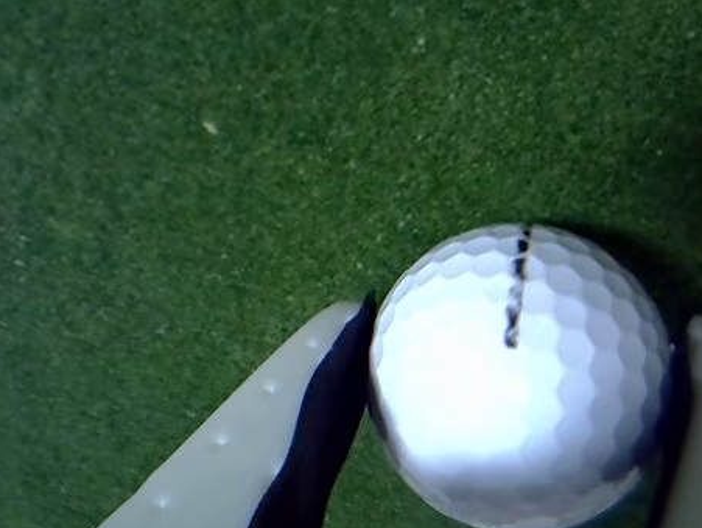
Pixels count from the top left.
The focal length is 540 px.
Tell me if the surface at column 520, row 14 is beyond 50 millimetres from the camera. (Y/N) Y
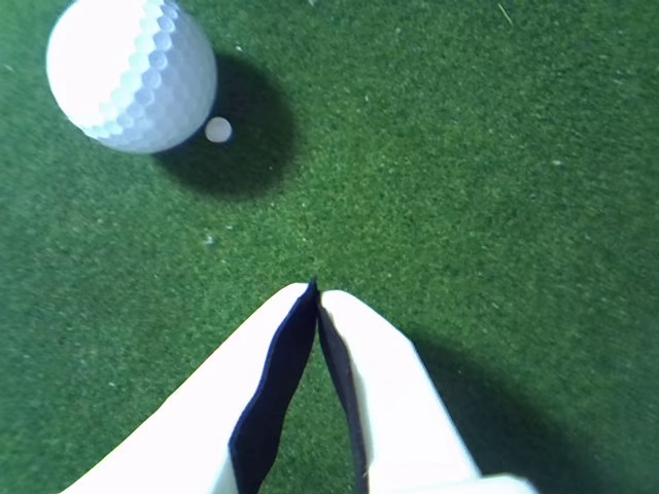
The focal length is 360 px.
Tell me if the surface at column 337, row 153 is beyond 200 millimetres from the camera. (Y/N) N
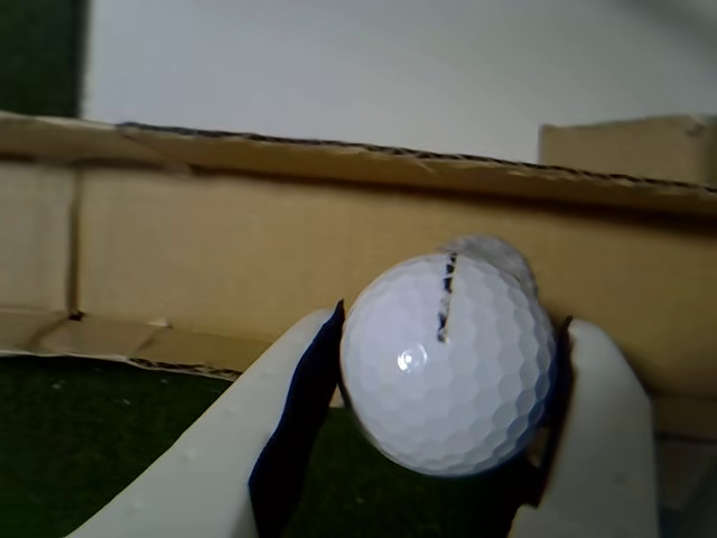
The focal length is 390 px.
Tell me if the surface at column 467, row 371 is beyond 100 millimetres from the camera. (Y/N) N
